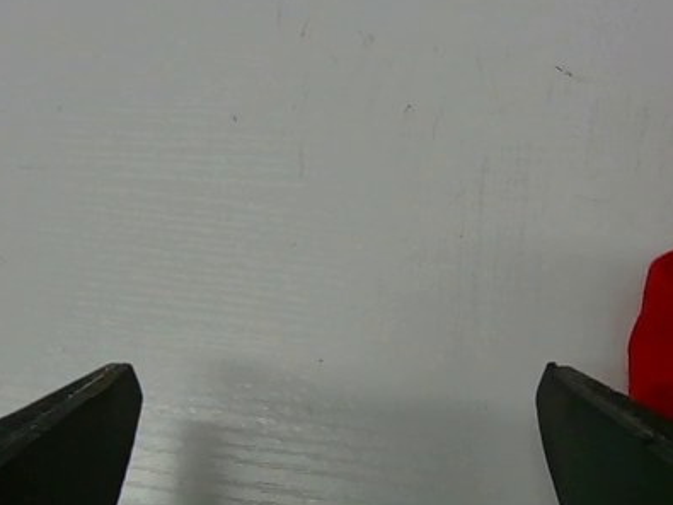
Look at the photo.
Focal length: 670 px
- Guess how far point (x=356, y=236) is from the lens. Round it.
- Point (x=356, y=236) is at a depth of 0.20 meters.
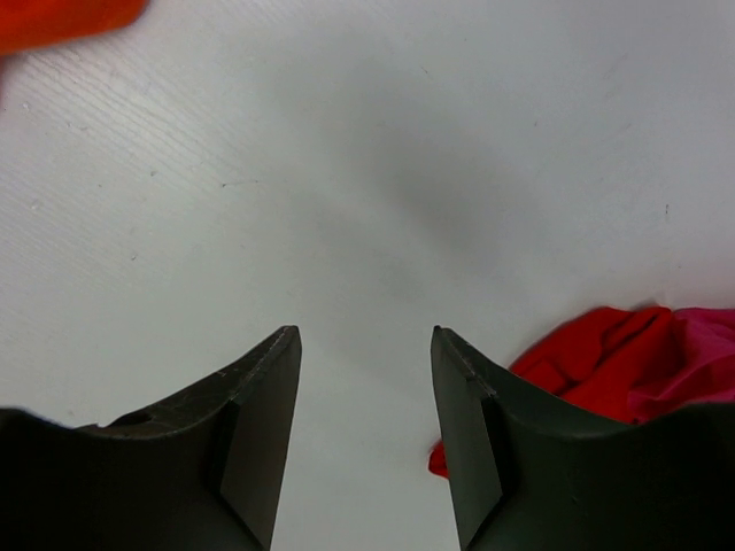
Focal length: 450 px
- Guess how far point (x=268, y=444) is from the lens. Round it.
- Point (x=268, y=444) is at a depth of 0.11 meters.
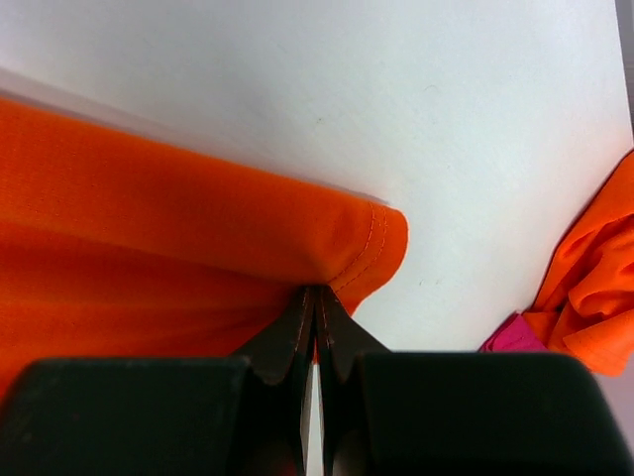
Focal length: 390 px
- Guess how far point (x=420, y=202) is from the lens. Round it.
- Point (x=420, y=202) is at a depth of 0.16 meters.
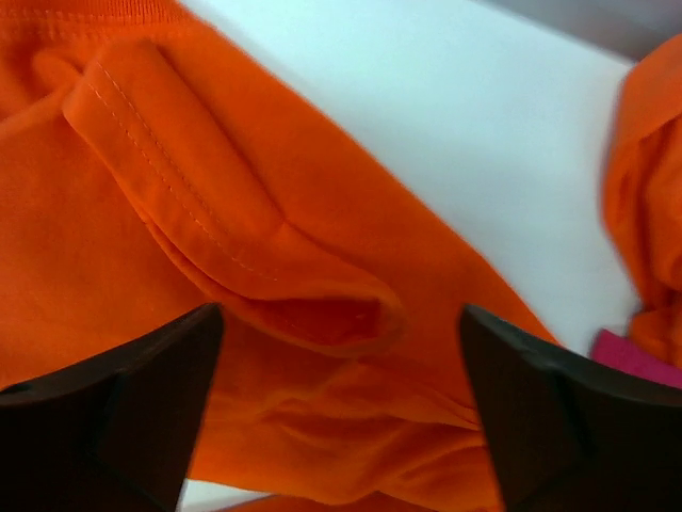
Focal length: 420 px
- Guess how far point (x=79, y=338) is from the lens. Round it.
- Point (x=79, y=338) is at a depth of 0.15 meters.
